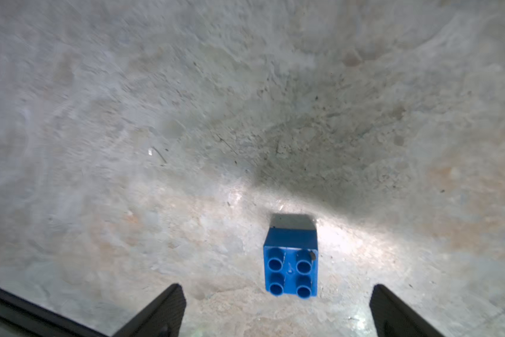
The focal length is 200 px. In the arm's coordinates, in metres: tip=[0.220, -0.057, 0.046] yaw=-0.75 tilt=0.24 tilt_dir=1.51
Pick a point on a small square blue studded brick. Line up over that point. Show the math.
Small square blue studded brick: pixel (291, 267)
Spot straight below the gripper: (281, 264)
Error right in the image ~ 0.005 m
Error up in the image ~ -0.004 m
Image right, in the arm's axes = (cos(yaw), sin(yaw)) = (cos(-0.75), sin(-0.75)) = (0.732, -0.682)
Image up, in the arm's axes = (-sin(yaw), cos(yaw)) = (0.682, 0.732)
Move = error right * image right + error up * image up = 0.005 * (0.732, -0.682) + (-0.004) * (0.682, 0.732) = (0.001, -0.006) m
Target = tip + move = (0.220, -0.057) + (0.001, -0.006) = (0.221, -0.063) m
Length of the move = sqrt(0.001**2 + (-0.006)**2) = 0.006 m
Lined up already (within 0.02 m)? 0.006 < 0.02, so yes
